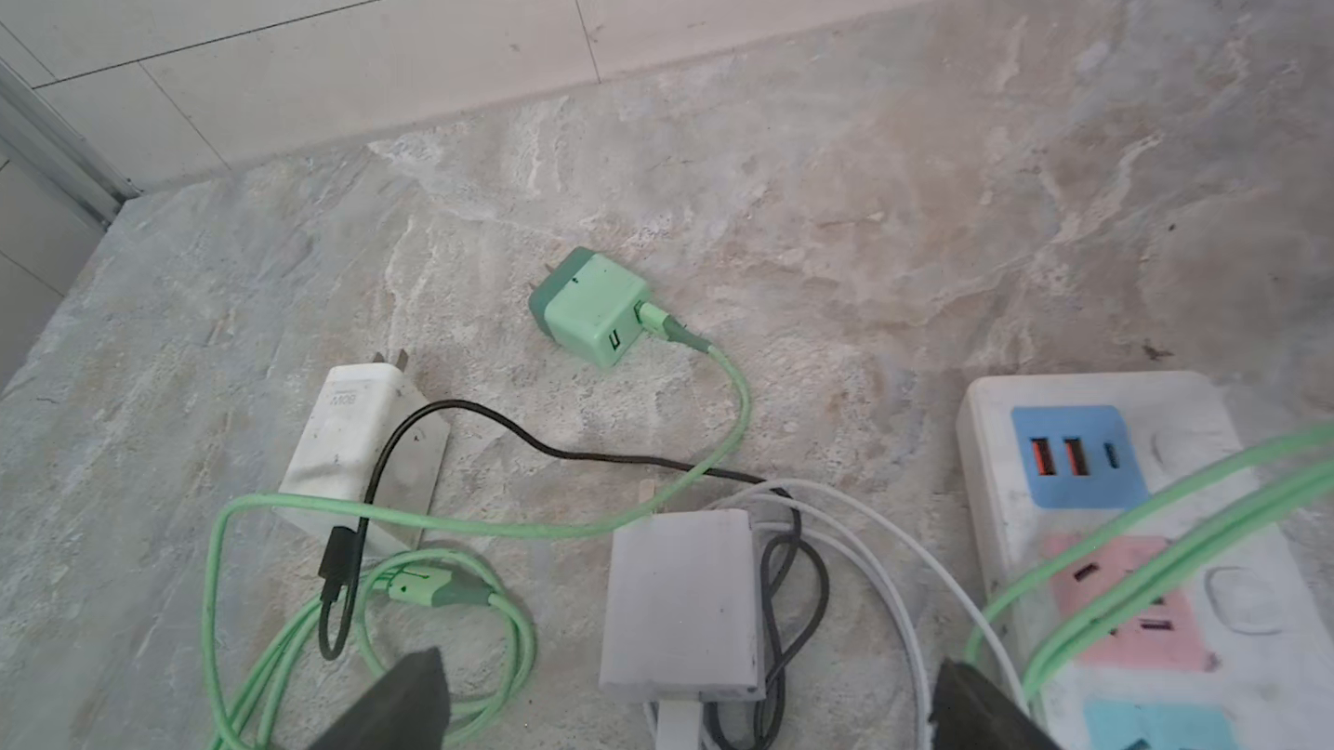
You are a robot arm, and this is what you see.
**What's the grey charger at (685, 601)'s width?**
50 mm

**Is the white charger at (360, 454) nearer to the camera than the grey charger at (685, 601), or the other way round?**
the grey charger

